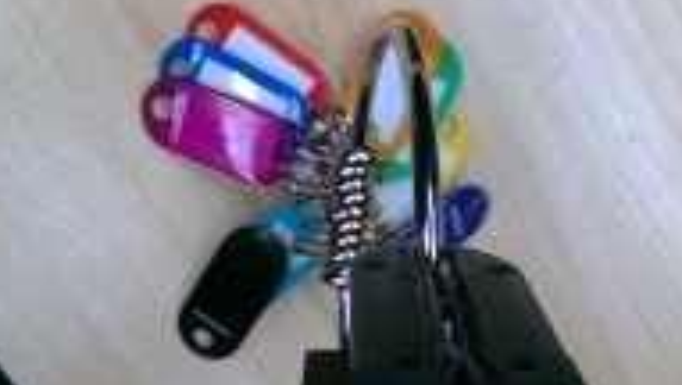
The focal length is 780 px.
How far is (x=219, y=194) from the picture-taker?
23.9 centimetres

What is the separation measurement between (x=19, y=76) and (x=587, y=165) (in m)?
0.174

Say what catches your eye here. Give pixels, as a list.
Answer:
- metal ring [423, 126]

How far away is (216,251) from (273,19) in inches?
2.80

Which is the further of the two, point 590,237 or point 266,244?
point 590,237

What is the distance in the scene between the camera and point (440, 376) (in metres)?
0.083

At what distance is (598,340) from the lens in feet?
0.847

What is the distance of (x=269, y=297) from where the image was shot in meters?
0.226

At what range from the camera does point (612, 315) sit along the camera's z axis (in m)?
0.257

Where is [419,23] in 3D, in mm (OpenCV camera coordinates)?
(24, -50, 238)

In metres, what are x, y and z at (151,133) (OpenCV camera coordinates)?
(-0.054, -0.016, 0.229)

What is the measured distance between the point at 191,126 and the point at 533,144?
4.18 inches

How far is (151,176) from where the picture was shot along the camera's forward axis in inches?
9.29

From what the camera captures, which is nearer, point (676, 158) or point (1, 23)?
point (1, 23)

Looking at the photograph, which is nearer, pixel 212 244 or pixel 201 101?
pixel 201 101

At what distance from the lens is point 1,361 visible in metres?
0.237

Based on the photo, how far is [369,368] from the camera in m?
0.081
